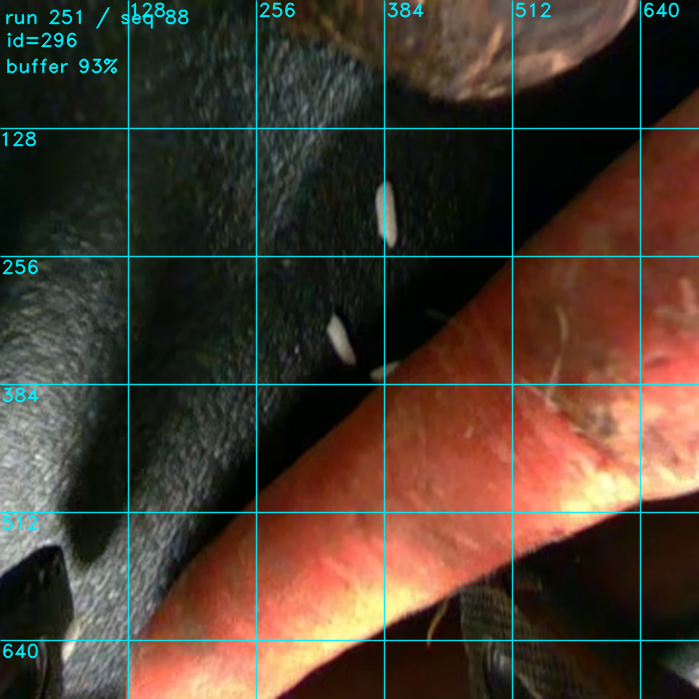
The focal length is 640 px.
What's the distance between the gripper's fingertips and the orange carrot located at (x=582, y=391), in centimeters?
5.8 centimeters
